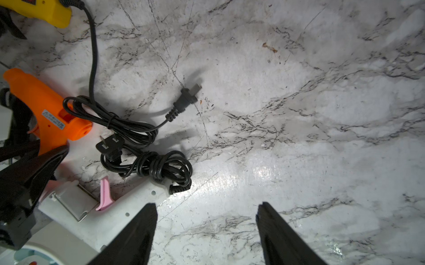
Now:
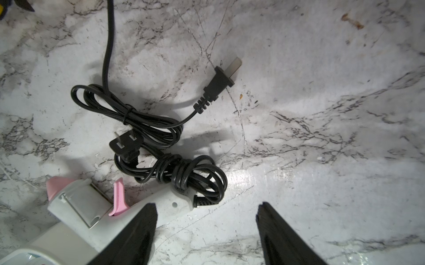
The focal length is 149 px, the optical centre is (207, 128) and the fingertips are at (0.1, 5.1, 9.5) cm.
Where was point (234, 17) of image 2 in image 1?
[190, 44]
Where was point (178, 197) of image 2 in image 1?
[156, 186]
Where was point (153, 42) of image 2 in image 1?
[130, 62]
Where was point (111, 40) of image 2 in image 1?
[95, 61]
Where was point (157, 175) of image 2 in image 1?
[137, 169]
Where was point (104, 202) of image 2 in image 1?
[91, 200]
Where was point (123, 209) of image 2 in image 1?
[109, 203]
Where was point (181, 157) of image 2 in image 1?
[157, 153]
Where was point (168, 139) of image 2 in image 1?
[145, 140]
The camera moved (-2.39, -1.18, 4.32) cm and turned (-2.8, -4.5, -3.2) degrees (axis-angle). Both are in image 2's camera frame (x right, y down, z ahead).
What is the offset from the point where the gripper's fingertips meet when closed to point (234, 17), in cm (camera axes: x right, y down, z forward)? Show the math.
Match in image 1: (190, 44)
Lens distortion: small
With the camera's turn undone = (190, 44) rotated by (2.8, 4.5, 3.2) degrees = (206, 34)
Disparity in x = 206 − 234 = -28 px
Pixels from centre = 206 − 207 = -1 px
Depth = (focal length × move right − pixels from centre × move ahead) / disparity = (149 × (-2.39) − (-1) × 4.32) / (-28) = (-356.11 − (-4.32)) / (-28) = -351.79 / (-28) = 12.6 cm
Right of the camera ≈ 2.3 cm
Down from the camera ≈ -8.8 cm
Offset = (right, down, depth) − fingertips = (2.3, -8.8, 12.6) − (0.1, 5.1, 9.5) = (2.2, -13.9, 3.1) cm
Between the fingers? no
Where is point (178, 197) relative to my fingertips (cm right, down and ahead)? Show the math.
Match in image 1: (156, 186)
Lens distortion: small
With the camera's turn undone = (156, 186) rotated by (2.8, 4.5, 3.2) degrees = (167, 174)
Disparity in y = 174 − 197 = -23 px
Pixels from centre = 174 − 128 = 46 px
Depth = (focal length × move down − pixels from centre × move ahead) / disparity = (149 × (-1.18) − 46 × 4.32) / (-23) = (-175.82 − 198.72) / (-23) = -374.54 / (-23) = 16.3 cm
Right of the camera ≈ -3.1 cm
Down from the camera ≈ 7.1 cm
Offset = (right, down, depth) − fingertips = (-3.1, 7.1, 16.3) − (0.1, 5.1, 9.5) = (-3.2, 2.0, 6.8) cm
Between the fingers? no
